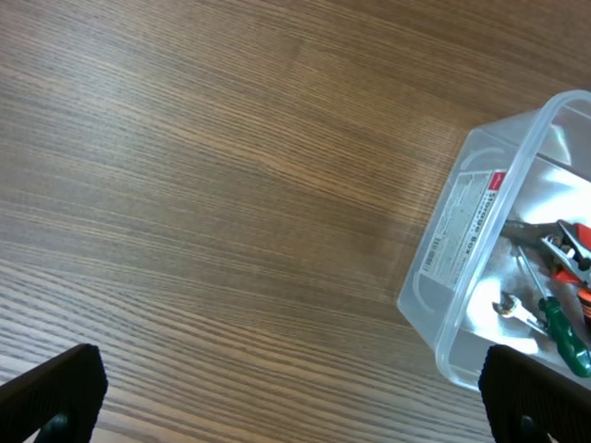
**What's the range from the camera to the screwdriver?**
Somewhere near 13.0 inches.

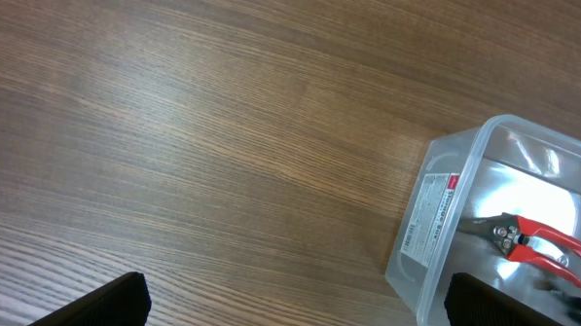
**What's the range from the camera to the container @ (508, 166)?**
Somewhere near 13.8 inches.

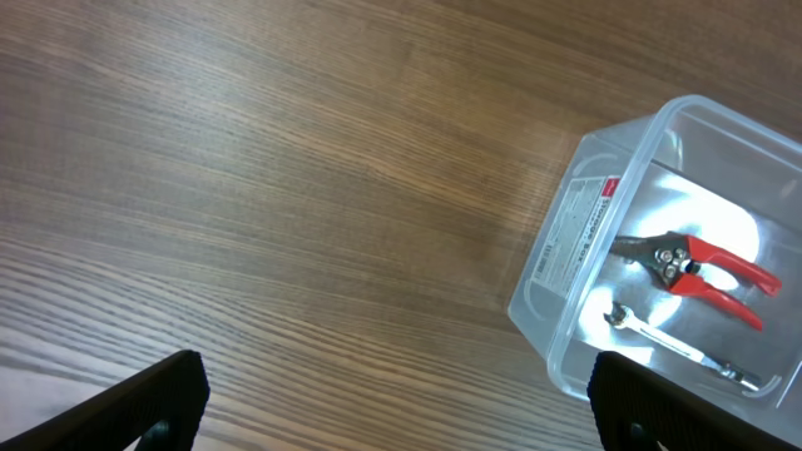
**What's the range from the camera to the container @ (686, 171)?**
Somewhere near 13.2 inches.

